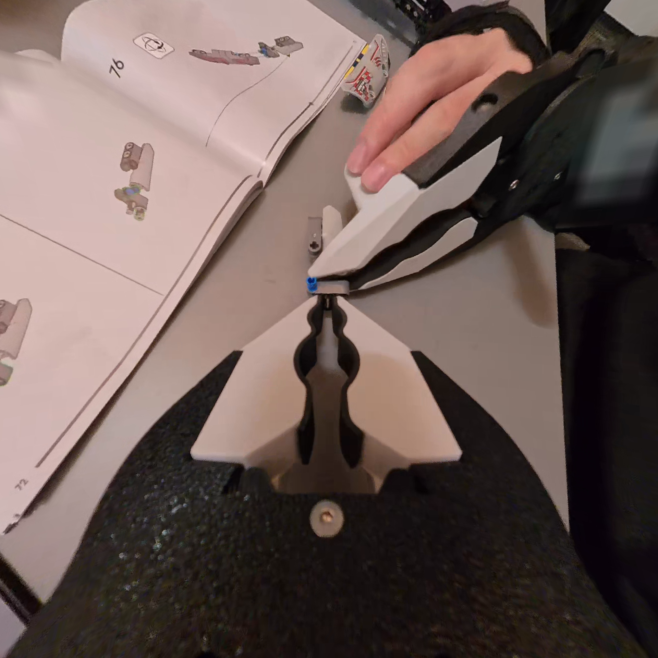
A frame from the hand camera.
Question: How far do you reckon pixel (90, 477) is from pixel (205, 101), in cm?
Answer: About 20.4cm apart.

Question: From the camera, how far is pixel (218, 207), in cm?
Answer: 14.8cm, roughly.

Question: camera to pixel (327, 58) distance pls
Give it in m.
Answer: The depth is 0.225m.

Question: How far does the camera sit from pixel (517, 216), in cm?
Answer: 17.3cm.

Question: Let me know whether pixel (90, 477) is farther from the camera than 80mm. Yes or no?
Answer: yes

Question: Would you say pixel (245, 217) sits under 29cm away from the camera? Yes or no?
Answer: yes

